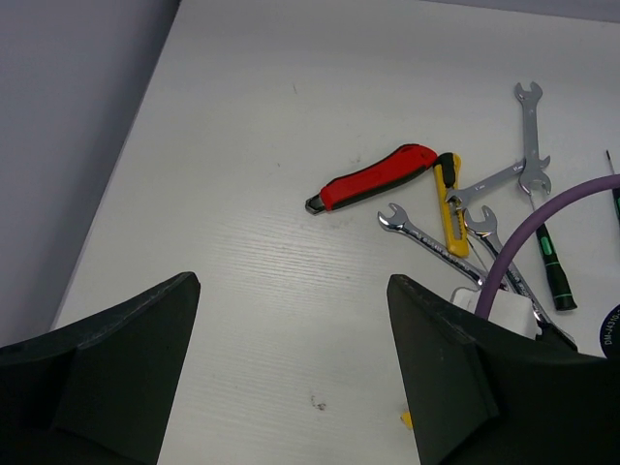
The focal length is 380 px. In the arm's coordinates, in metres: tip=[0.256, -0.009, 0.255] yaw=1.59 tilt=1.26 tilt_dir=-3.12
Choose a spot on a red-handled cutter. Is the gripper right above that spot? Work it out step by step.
Red-handled cutter: at (410, 160)
Spot straight below the gripper: (302, 346)
Offset right in the image ≈ 0.121 m
Offset up in the image ≈ 0.202 m
Image right, in the arm's axes = (cos(yaw), sin(yaw)) = (cos(1.59), sin(1.59)) = (-0.019, 1.000)
Image up, in the arm's axes = (-sin(yaw), cos(yaw)) = (-1.000, -0.019)
Move = offset right × image right + offset up × image up = 0.121 × (-0.019, 1.000) + 0.202 × (-1.000, -0.019) = (-0.204, 0.117) m
Target = tip + move = (0.256, -0.009) + (-0.204, 0.117) = (0.052, 0.108) m
Length of the move = √((-0.204)² + 0.117²) = 0.235 m
Lined up (within 0.02 m)? 0.235 ≥ 0.02, so no
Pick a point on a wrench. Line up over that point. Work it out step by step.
Wrench: at (533, 178)
Spot straight below the gripper: (302, 346)
Offset right in the image ≈ 0.264 m
Offset up in the image ≈ 0.185 m
Image right, in the arm's axes = (cos(yaw), sin(yaw)) = (cos(1.59), sin(1.59)) = (-0.019, 1.000)
Image up, in the arm's axes = (-sin(yaw), cos(yaw)) = (-1.000, -0.019)
Move = offset right × image right + offset up × image up = 0.264 × (-0.019, 1.000) + 0.185 × (-1.000, -0.019) = (-0.190, 0.260) m
Target = tip + move = (0.256, -0.009) + (-0.190, 0.260) = (0.066, 0.251) m
Length of the move = √((-0.190)² + 0.260²) = 0.322 m
Lined up before moving (within 0.02 m)? 0.322 ≥ 0.02, so no
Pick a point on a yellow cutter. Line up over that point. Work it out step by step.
Yellow cutter: at (447, 169)
Spot straight below the gripper: (302, 346)
Offset right in the image ≈ 0.165 m
Offset up in the image ≈ 0.195 m
Image right, in the arm's axes = (cos(yaw), sin(yaw)) = (cos(1.59), sin(1.59)) = (-0.019, 1.000)
Image up, in the arm's axes = (-sin(yaw), cos(yaw)) = (-1.000, -0.019)
Move = offset right × image right + offset up × image up = 0.165 × (-0.019, 1.000) + 0.195 × (-1.000, -0.019) = (-0.198, 0.161) m
Target = tip + move = (0.256, -0.009) + (-0.198, 0.161) = (0.058, 0.152) m
Length of the move = √((-0.198)² + 0.161²) = 0.255 m
Lined up before moving (within 0.02 m)? 0.255 ≥ 0.02, so no
